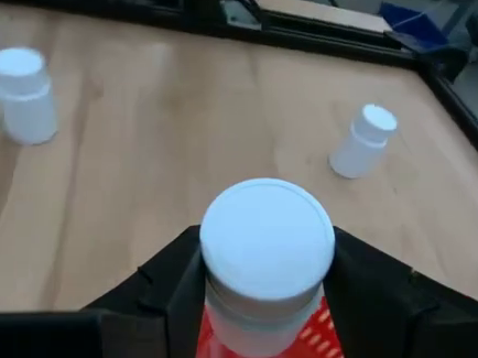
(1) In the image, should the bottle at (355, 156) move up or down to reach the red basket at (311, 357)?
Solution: down
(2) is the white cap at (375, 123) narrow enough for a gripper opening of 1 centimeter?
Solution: no
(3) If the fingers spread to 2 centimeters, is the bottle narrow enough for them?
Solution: no
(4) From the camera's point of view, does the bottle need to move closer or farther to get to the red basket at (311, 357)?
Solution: closer
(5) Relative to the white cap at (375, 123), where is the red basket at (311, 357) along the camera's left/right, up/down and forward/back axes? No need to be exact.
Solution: 8 centimeters left, 17 centimeters down, 9 centimeters back
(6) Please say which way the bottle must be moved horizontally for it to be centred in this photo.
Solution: left
